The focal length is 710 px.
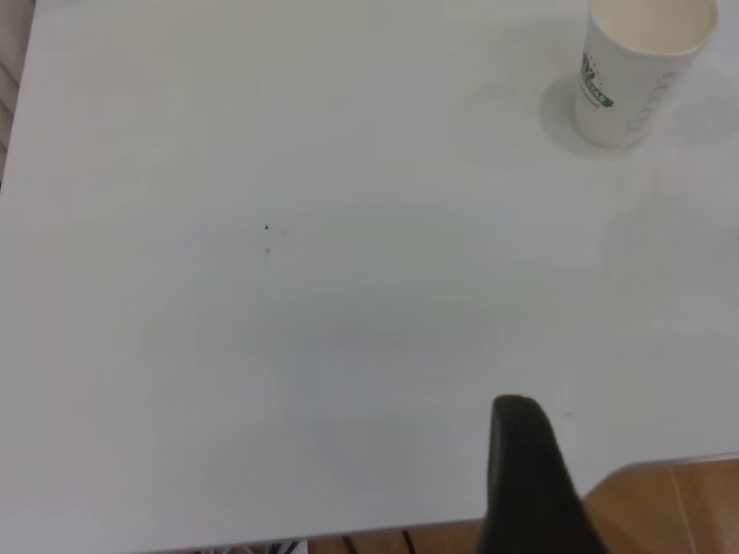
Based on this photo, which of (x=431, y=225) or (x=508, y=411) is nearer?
(x=508, y=411)

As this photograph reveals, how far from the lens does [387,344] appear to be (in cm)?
50.0

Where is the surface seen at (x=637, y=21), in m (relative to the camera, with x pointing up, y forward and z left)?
(0.194, 0.524, -0.191)

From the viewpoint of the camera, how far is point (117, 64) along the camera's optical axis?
628 millimetres

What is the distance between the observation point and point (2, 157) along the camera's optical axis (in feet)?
1.997

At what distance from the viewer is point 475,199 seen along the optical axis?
1.813 feet

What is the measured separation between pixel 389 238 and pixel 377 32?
0.213 m

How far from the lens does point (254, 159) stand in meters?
0.576

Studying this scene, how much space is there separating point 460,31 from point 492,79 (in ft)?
0.199

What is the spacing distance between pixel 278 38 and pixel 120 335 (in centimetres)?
30.1

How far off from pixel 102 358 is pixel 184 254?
9.6cm

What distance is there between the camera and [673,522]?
120.2 centimetres

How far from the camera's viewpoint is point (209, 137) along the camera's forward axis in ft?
1.928

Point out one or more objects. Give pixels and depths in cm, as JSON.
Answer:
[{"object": "wooden floor", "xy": [670, 508], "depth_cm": 121.1}]

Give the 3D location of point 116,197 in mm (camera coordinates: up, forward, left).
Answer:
(70, 564, 207)

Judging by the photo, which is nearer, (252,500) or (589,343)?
(252,500)

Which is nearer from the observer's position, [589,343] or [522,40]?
[589,343]

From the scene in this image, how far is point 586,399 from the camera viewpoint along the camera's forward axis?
1.564 feet
